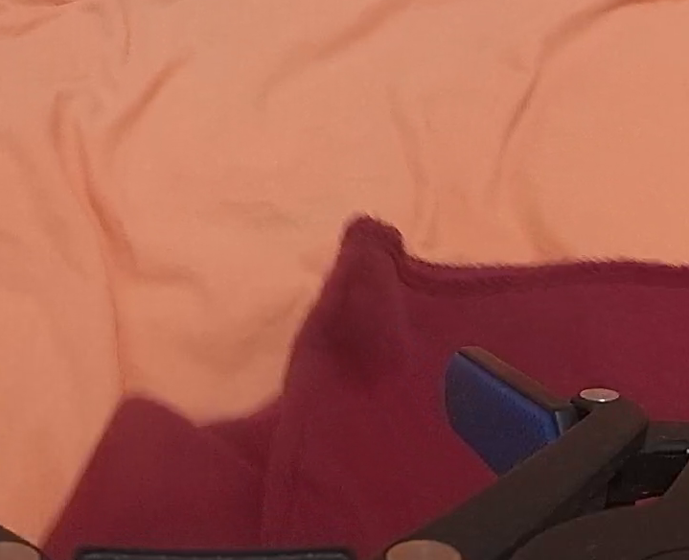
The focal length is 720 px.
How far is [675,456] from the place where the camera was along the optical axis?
9.6 centimetres

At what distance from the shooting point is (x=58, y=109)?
0.411 metres

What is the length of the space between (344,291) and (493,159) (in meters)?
0.153

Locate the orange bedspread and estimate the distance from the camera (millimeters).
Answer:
[111,58], 470 millimeters

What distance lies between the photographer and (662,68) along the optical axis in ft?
1.509

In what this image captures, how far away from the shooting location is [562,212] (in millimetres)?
362

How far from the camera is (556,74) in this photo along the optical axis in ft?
1.490

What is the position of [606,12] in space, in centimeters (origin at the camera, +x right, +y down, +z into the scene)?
(21.7, -20.3, 52.0)

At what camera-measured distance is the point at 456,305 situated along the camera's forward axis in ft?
0.981

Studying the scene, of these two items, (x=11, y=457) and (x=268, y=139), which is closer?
(x=11, y=457)

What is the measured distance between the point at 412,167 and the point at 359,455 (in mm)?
186

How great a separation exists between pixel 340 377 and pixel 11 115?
0.286 metres

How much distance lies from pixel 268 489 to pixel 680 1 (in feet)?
1.800

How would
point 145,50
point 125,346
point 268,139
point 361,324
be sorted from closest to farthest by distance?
point 361,324
point 125,346
point 268,139
point 145,50

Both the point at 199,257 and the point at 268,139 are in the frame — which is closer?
the point at 199,257

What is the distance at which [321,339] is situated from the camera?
272 mm

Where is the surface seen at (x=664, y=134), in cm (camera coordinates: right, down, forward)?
(20.1, -8.2, 40.6)

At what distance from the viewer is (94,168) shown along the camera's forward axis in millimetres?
376
